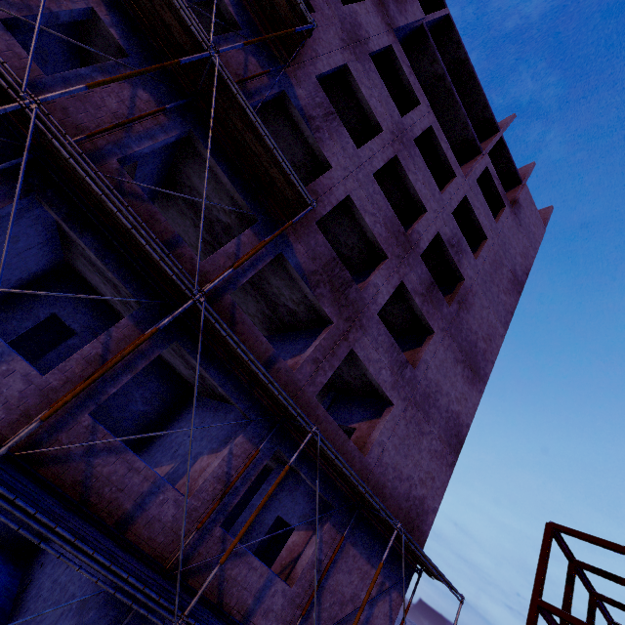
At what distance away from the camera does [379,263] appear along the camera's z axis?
44.4ft

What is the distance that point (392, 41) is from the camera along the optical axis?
14.6 meters

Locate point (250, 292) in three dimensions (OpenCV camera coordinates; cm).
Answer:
(-269, -87, 1358)

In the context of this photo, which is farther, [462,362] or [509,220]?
[509,220]

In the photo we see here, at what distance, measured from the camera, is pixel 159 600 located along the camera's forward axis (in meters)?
5.15

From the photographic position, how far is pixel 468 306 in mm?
15516

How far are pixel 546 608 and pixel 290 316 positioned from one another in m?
19.5

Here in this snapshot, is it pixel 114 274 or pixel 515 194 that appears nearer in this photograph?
pixel 114 274

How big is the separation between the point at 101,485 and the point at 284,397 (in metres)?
4.03

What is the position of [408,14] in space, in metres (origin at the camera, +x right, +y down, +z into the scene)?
(4.88, -15.14, 15.86)

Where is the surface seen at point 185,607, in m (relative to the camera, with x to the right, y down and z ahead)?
(-2.37, 5.49, 5.81)

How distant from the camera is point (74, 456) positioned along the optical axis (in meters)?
6.11

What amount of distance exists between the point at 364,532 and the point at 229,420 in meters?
5.62

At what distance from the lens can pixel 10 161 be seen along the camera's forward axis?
19.5 feet

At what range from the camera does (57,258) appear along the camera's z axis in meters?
11.5

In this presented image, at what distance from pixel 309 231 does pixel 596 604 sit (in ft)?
98.9

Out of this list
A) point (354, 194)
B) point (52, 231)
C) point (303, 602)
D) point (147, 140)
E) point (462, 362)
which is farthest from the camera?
point (462, 362)

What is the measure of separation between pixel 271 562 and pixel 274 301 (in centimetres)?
1020

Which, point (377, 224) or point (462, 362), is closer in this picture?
point (377, 224)

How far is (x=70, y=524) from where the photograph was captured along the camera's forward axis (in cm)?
509

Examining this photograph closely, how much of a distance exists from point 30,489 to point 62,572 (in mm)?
6274

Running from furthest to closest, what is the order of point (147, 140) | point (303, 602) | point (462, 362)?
point (462, 362)
point (303, 602)
point (147, 140)

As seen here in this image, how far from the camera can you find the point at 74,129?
682 cm
